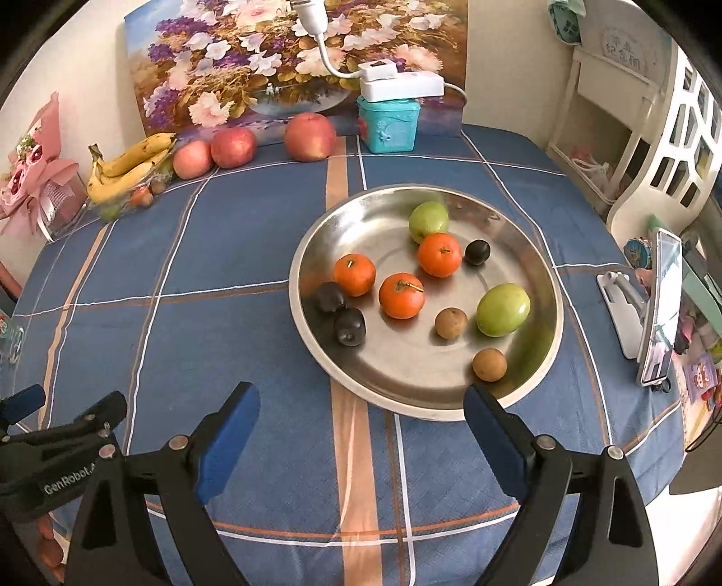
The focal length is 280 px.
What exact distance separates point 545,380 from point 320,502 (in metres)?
0.202

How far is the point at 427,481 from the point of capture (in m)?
0.161

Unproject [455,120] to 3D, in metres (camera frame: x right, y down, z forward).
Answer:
(0.170, -0.336, 0.386)

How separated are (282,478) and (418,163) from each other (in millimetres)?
398

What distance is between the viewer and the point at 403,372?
20.4 centimetres

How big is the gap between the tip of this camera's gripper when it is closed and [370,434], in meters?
0.073

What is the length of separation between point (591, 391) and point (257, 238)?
0.373 meters

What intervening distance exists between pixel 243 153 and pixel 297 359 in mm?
338

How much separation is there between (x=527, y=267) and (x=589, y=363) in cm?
11.7

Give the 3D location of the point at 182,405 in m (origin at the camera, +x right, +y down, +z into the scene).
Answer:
(-0.149, 0.081, 0.189)

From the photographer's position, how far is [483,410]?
0.086 m

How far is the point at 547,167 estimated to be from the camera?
1.243ft

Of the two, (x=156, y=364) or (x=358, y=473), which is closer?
(x=358, y=473)

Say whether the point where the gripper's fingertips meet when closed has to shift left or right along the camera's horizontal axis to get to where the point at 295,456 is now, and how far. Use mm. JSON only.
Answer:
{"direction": "left", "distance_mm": 46}

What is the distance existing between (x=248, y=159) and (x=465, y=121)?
1.433ft

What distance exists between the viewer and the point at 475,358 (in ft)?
0.638

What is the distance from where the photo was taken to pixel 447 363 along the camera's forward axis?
0.676 feet

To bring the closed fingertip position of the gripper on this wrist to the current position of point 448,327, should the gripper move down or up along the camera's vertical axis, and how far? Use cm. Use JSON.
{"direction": "up", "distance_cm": 2.3}

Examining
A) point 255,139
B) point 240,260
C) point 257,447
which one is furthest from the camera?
point 255,139

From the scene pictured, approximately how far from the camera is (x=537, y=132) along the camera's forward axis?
1.429 feet

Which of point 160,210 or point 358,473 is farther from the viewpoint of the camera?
point 160,210

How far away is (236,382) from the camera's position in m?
0.201

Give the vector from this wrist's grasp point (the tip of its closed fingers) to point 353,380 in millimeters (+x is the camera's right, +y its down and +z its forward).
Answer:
(-5, 8, 40)

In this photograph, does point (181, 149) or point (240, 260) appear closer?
point (240, 260)

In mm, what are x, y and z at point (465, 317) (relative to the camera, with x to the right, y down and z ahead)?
(83, 6, 206)

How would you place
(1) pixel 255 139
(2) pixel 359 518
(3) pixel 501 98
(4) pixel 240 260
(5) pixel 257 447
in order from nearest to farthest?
(2) pixel 359 518, (5) pixel 257 447, (4) pixel 240 260, (1) pixel 255 139, (3) pixel 501 98

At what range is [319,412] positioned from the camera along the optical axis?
19.0cm
